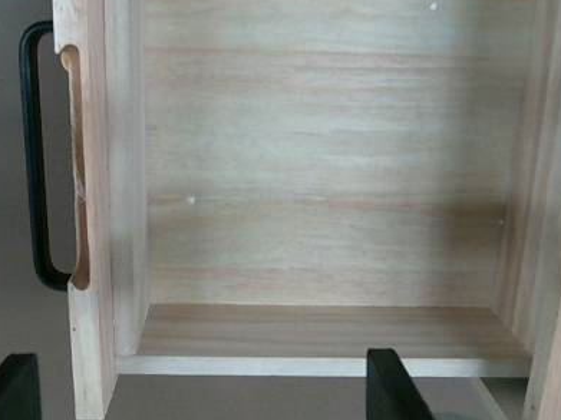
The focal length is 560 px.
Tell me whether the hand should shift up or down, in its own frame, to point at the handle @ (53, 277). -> Move down.
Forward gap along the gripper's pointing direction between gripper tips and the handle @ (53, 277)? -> Around 7.1in forward.
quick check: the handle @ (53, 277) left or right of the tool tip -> It's left for the handle @ (53, 277).
